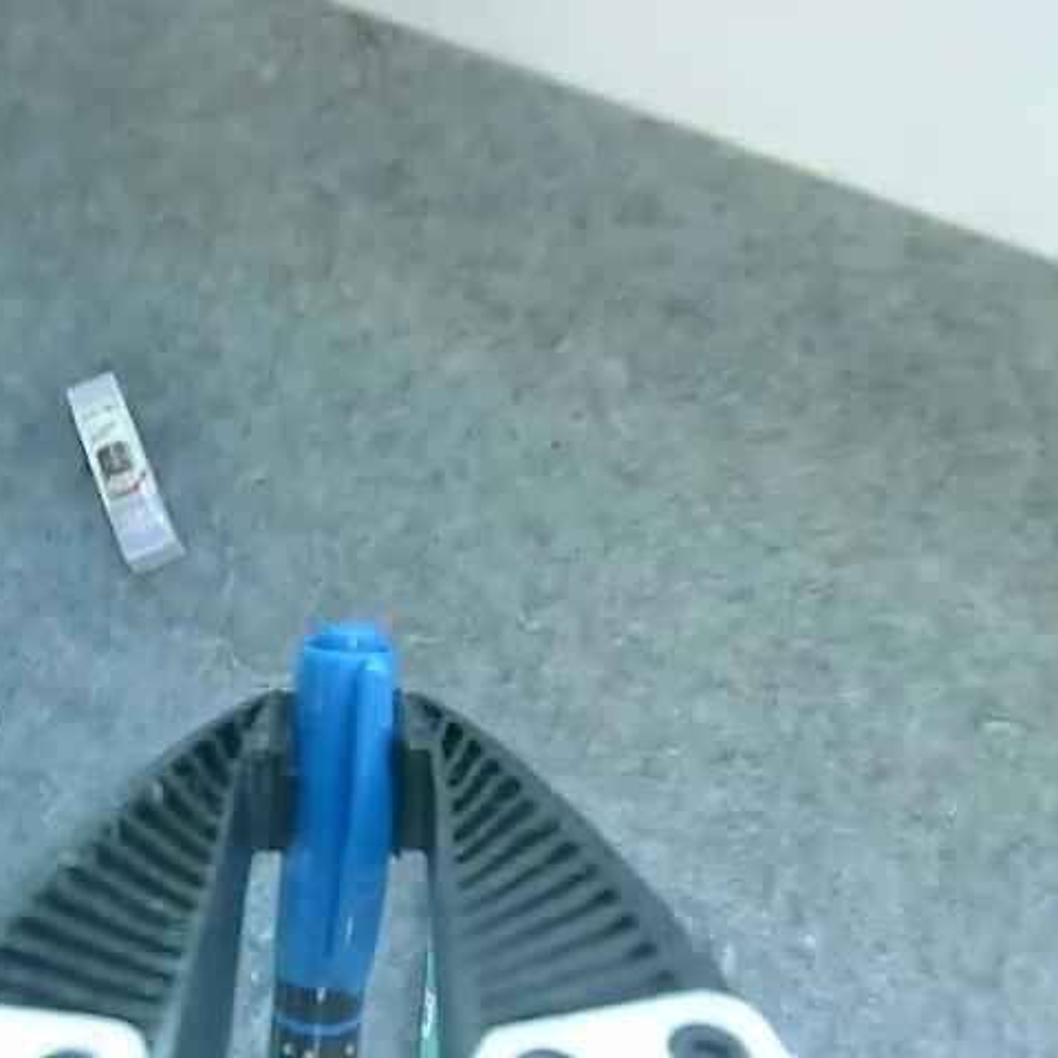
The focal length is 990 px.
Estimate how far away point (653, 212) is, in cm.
33.9
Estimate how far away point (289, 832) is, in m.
0.124
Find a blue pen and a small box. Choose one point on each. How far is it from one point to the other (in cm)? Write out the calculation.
Blue pen: at (342, 818), depth: about 12.3 cm
Small box: at (122, 468), depth: about 30.4 cm
Gap across the image: about 9.5 cm
Depth gap = 30.4 - 12.3 = 18.1 cm
Total distance = sqrt(gap across the image^2 + depth gap^2) = sqrt(9.5^2 + 18.1^2) = 20.4 cm
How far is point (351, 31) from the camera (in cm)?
36.5
